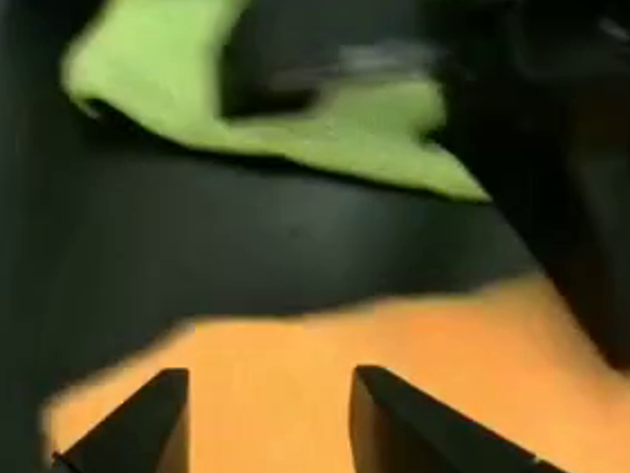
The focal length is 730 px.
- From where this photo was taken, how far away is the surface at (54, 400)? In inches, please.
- approximately 7.0in
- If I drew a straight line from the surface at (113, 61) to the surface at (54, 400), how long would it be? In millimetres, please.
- approximately 147mm
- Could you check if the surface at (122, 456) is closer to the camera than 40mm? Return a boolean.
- false
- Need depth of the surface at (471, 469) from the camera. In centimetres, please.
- approximately 7.4cm
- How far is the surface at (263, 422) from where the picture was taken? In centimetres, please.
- approximately 18.6cm
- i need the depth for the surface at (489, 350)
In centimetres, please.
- approximately 21.8cm
